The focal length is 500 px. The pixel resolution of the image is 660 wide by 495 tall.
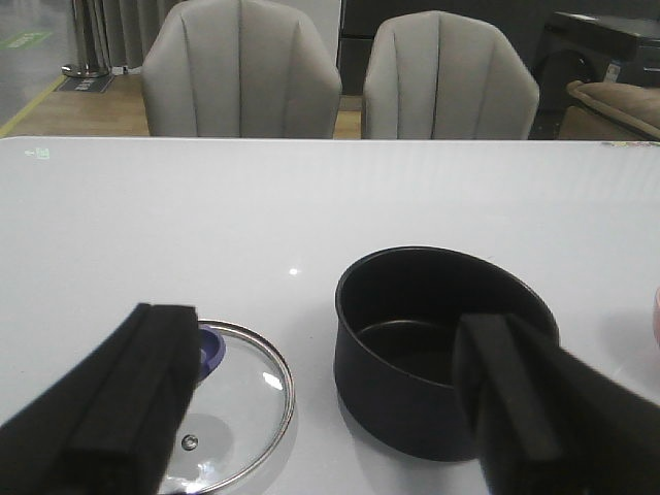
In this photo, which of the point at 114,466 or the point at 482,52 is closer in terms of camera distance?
the point at 114,466

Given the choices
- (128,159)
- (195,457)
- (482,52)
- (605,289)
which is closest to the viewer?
(195,457)

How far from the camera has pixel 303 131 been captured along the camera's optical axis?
131.8 centimetres

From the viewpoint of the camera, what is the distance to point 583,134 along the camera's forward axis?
1.77m

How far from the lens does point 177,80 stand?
1.21 meters

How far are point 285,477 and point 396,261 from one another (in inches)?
7.95

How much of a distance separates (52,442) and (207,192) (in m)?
0.66

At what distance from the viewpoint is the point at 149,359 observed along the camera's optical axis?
89 mm

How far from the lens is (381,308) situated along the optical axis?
48.4 centimetres

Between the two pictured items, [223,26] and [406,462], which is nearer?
[406,462]

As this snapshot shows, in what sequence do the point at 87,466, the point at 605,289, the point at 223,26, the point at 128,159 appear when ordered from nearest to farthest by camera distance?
1. the point at 87,466
2. the point at 605,289
3. the point at 128,159
4. the point at 223,26

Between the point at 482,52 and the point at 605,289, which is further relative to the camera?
the point at 482,52

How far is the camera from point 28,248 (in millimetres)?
570

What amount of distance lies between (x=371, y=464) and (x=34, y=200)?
542mm

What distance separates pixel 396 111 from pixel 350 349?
3.465 ft

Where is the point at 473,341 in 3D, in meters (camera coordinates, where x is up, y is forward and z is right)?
(-0.023, 0.099, 0.028)

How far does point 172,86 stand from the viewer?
1.20 metres

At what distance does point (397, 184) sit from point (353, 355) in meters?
0.46

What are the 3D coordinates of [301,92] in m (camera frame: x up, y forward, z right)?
(0.337, 1.287, -0.075)

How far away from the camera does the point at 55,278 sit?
527 millimetres

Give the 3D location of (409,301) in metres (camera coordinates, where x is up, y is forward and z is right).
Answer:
(-0.074, 0.489, 0.076)

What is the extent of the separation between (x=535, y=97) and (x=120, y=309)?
3.863 ft

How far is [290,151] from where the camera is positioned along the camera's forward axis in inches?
34.02
